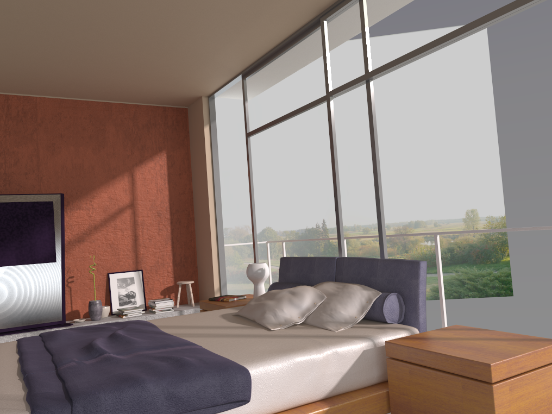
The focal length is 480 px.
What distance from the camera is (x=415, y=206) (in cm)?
2257

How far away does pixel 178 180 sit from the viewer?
7.02 meters

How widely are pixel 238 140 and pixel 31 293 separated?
19.1m

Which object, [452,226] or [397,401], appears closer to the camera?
[397,401]

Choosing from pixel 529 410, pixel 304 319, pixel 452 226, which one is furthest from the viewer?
pixel 452 226

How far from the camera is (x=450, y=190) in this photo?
22.4 meters

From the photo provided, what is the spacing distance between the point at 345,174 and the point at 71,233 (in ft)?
59.3

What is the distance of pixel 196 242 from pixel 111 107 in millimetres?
2213

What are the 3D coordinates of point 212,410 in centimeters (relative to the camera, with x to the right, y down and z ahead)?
(-27, 88, 209)

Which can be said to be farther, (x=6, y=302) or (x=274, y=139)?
(x=274, y=139)

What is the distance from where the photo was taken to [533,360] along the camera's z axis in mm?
2135

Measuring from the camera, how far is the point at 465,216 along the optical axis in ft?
72.8

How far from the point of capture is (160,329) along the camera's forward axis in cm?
331

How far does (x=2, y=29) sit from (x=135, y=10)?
1252 millimetres

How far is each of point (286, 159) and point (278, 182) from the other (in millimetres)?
1173

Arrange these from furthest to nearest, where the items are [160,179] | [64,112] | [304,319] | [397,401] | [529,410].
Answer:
[160,179] > [64,112] > [304,319] > [397,401] > [529,410]

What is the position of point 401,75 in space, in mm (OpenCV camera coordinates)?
(5993, -6276, 22962)

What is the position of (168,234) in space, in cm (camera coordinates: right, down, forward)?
(-153, 39, 687)

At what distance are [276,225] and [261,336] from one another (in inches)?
816

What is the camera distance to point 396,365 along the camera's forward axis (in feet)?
8.05

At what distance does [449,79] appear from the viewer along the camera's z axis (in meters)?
22.6

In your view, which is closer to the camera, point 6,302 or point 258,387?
point 258,387

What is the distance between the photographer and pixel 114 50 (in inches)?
194
